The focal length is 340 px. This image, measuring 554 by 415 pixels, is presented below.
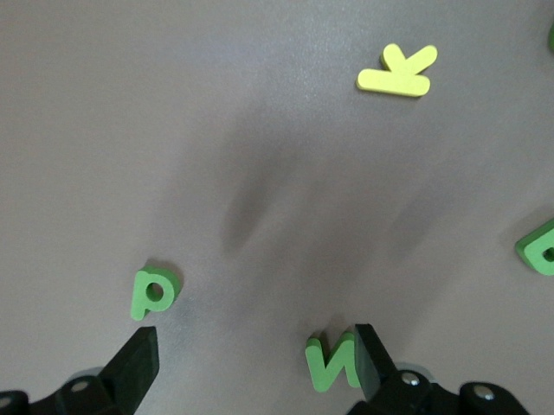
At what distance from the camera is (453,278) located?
0.597 feet

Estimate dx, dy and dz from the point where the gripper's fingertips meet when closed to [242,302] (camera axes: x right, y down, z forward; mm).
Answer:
(-10, -6, 31)

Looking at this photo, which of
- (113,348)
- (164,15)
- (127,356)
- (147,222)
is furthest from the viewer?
(113,348)

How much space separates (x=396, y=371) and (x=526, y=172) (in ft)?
0.414

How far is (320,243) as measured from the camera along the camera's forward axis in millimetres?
183

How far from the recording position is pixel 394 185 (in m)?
0.174

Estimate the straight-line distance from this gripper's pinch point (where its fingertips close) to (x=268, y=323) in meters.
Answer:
0.034

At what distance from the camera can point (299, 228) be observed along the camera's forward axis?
18.3 centimetres

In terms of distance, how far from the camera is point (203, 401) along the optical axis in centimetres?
21.2

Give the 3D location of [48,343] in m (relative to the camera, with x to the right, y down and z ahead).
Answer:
(-0.147, 0.086, 0.212)

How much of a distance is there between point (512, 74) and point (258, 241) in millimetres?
150

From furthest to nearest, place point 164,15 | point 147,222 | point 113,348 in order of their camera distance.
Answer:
1. point 113,348
2. point 147,222
3. point 164,15

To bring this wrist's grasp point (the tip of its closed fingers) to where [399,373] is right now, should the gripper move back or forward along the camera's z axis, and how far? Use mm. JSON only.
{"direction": "back", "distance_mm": 57}

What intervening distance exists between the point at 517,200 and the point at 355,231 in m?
0.084

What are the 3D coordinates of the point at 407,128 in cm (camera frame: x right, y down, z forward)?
(6.4, -4.0, 16.7)

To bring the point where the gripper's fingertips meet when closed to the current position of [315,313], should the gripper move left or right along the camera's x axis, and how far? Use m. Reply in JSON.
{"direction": "right", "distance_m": 0.032}

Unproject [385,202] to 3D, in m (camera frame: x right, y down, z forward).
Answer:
(0.056, -0.003, 0.176)

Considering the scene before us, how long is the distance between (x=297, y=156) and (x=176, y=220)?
7.6 cm

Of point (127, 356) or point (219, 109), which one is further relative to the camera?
point (219, 109)

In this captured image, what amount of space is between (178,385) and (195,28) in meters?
0.208

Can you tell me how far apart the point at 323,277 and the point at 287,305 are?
0.027 m

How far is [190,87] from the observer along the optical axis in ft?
0.560

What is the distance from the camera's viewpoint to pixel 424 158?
0.170 meters

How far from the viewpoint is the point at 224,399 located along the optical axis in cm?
21.1

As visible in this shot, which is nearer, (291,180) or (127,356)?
(127,356)

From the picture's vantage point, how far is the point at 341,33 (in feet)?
0.526

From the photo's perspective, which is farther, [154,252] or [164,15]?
[154,252]
